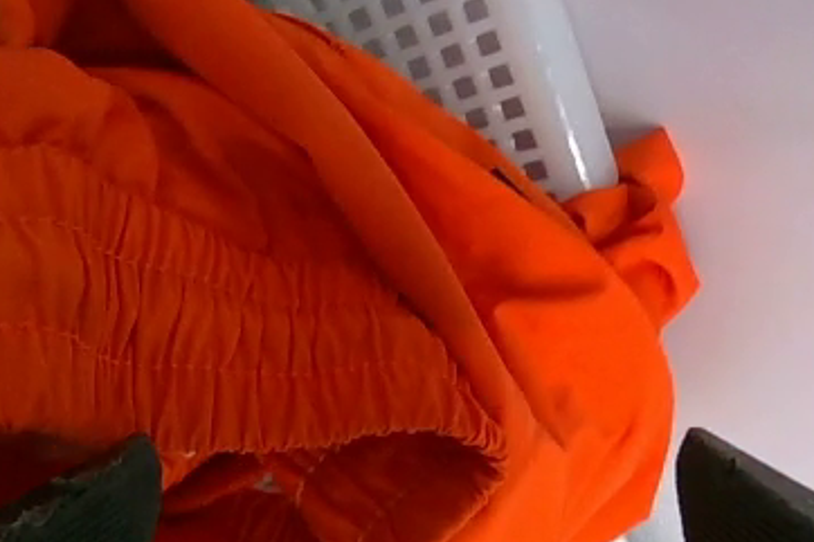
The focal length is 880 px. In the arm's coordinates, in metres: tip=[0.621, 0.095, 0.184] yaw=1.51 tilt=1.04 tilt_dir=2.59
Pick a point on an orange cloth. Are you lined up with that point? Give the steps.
Orange cloth: pixel (158, 212)
Going straight down, the gripper lands at: (343, 435)
Error right in the image: about -0.029 m
Error up in the image: about 0.040 m
Image right, in the arm's axes = (cos(yaw), sin(yaw)) = (cos(1.51), sin(1.51)) = (0.061, 0.998)
Image up, in the arm's axes = (-sin(yaw), cos(yaw)) = (-0.998, 0.061)
Move = error right * image right + error up * image up = -0.029 * (0.061, 0.998) + 0.040 * (-0.998, 0.061) = (-0.042, -0.027) m
New position = tip + move = (0.621, 0.095) + (-0.042, -0.027) = (0.579, 0.068) m
Length of the move = sqrt((-0.042)^2 + (-0.027)^2) = 0.050 m
Lined up (within 0.02 m)? 0.050 >= 0.02, so no
